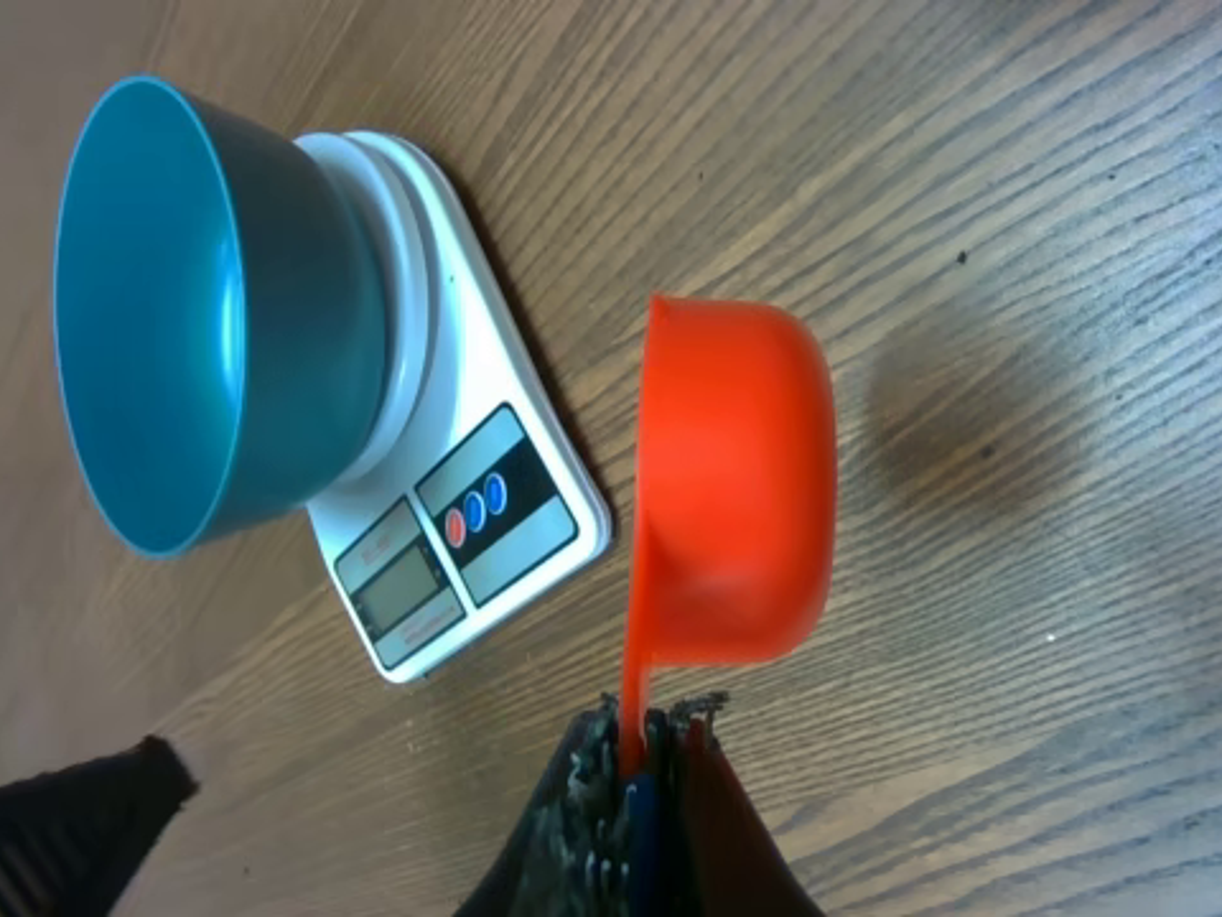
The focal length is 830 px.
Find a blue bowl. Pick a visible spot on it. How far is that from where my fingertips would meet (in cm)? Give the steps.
Where the fingertips would meet: pixel (661, 758), depth ≈ 9.5 cm
Blue bowl: pixel (220, 306), depth ≈ 36.8 cm
Forward = object depth − fingertip depth = 36.8 − 9.5 = 27.3 cm
Right of the fingertips ≈ -19.8 cm
Down from the fingertips ≈ -10.1 cm
Straight-line distance = √(forward² + right² + down²) = √(27.3² + (-19.8)² + (-10.1)²) = 35.2 cm
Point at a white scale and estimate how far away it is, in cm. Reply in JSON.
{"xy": [462, 510], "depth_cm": 31.6}
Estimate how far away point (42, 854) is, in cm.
20.4
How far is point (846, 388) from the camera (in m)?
0.238
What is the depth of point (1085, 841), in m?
0.205
